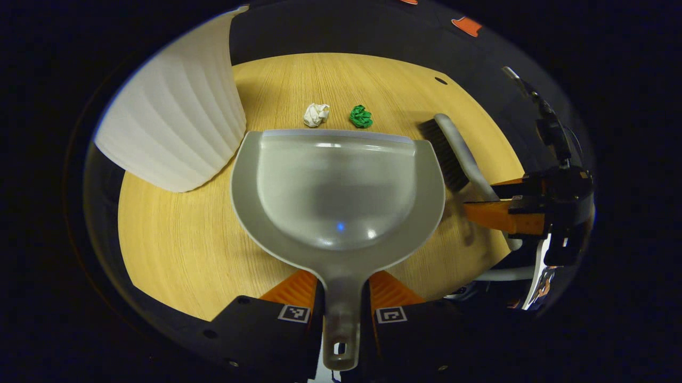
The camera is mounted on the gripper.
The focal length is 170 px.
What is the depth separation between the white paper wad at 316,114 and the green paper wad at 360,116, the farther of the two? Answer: approx. 3.4 cm
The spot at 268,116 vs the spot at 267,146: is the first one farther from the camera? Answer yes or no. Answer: yes
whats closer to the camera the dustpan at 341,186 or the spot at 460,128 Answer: the dustpan at 341,186
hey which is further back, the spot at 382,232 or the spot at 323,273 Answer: the spot at 382,232
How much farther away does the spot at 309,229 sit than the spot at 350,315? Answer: approx. 6.9 cm
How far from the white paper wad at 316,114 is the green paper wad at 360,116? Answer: approx. 7.4 cm
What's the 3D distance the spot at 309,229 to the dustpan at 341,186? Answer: approx. 5.6 cm
